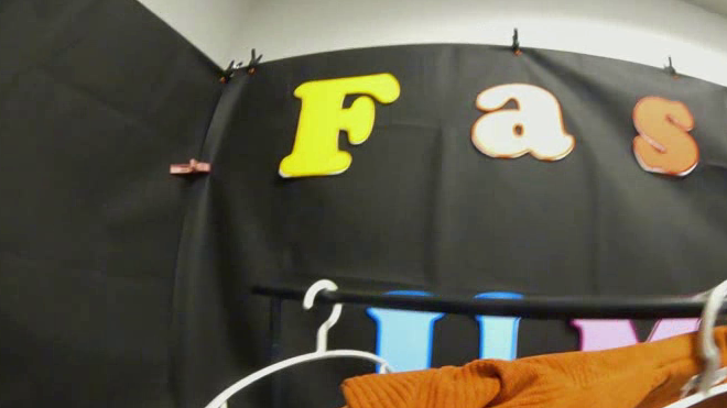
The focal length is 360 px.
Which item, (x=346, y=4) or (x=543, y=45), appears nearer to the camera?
(x=543, y=45)

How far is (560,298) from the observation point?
217 millimetres

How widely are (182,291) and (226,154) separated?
450 millimetres

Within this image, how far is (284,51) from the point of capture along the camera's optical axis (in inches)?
61.48

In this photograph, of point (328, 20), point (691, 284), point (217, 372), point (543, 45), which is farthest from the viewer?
point (328, 20)

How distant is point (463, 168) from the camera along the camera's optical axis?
738mm

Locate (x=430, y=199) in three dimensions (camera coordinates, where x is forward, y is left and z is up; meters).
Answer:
(0.730, -0.139, 0.012)

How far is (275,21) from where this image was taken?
1717mm

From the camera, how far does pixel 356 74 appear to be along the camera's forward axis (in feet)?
3.06

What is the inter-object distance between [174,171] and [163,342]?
1.712 ft

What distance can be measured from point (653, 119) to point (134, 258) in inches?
52.69

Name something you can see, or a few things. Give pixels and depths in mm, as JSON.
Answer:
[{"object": "rail", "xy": [583, 304], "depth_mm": 200}, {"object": "clothes", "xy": [539, 405], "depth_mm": 92}]

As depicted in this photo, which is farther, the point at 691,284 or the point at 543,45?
the point at 543,45

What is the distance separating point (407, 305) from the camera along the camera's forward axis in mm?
303

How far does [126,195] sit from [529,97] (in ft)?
3.33

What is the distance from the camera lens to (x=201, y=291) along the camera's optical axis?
813mm

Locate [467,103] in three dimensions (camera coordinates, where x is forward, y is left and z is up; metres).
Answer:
(0.797, -0.241, 0.282)

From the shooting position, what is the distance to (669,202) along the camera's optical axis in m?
0.57
